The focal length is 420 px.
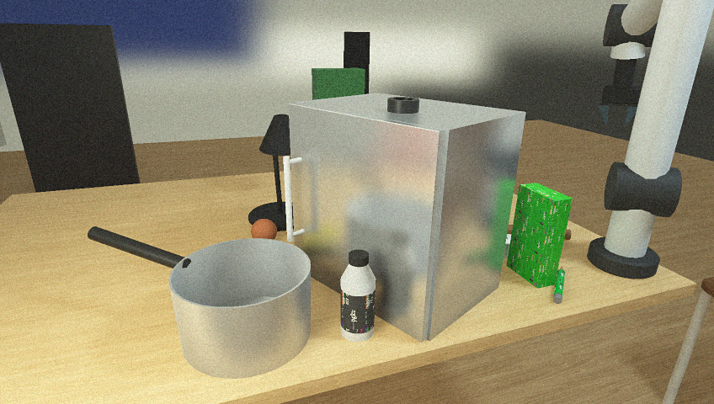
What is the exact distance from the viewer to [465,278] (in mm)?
682

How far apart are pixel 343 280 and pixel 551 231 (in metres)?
0.391

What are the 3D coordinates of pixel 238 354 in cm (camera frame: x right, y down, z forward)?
(-15.6, 20.2, 56.0)

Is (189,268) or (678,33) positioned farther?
(678,33)

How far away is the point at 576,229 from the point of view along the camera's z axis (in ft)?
3.440

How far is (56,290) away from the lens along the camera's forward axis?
0.766m

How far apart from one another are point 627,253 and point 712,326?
1412 millimetres

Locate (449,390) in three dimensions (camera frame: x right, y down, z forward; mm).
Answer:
(312, 639, 1436)

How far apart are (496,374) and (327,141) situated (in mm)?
1218

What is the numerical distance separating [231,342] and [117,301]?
1.028 feet

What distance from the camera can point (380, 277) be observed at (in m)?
0.675

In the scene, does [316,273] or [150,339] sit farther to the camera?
[316,273]

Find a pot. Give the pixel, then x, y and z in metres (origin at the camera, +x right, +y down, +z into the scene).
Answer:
[229, 284], at (-0.218, 0.142, 0.728)

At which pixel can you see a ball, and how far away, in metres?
(263,229), 0.918 metres

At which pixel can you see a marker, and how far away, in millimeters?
(559, 286), 776 millimeters

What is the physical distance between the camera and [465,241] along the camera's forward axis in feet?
2.125

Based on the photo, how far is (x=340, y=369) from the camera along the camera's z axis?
595 mm

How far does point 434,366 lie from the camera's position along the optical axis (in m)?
1.542

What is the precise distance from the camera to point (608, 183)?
86.4 centimetres
